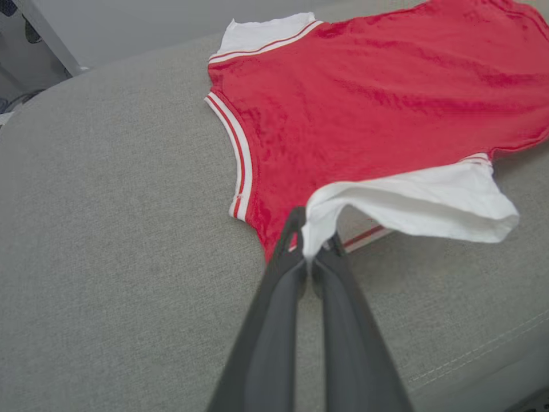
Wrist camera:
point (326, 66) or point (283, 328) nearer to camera point (283, 328)
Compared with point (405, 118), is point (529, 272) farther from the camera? no
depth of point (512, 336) 19.8 cm
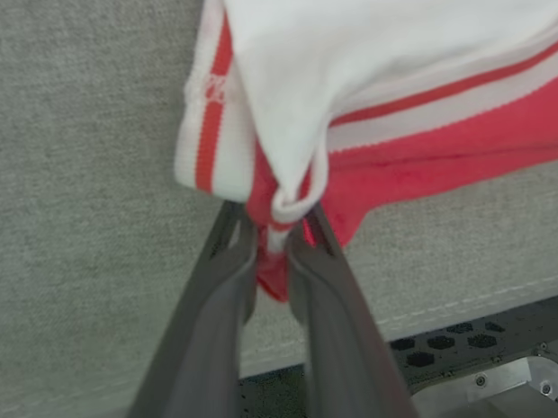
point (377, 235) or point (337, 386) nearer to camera point (337, 386)
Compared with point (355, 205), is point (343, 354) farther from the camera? no
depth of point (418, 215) 13.2 cm
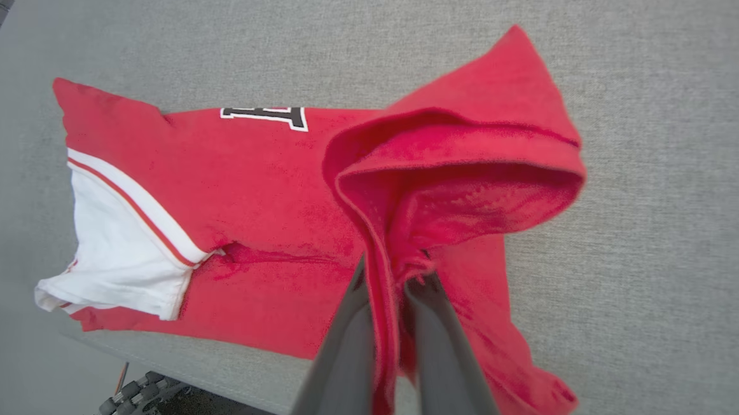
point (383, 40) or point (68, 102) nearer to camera point (383, 40)
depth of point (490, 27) 18.1 cm
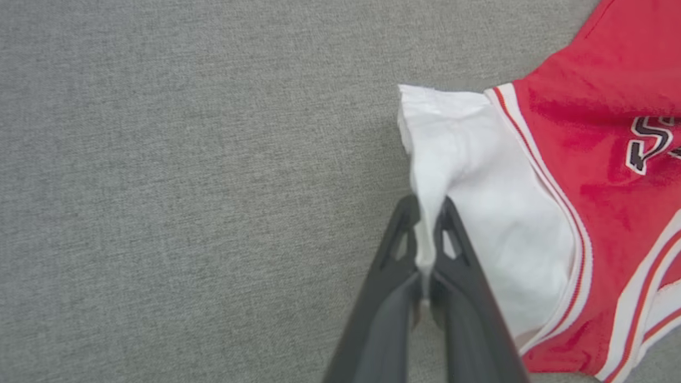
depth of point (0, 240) 19.1 cm
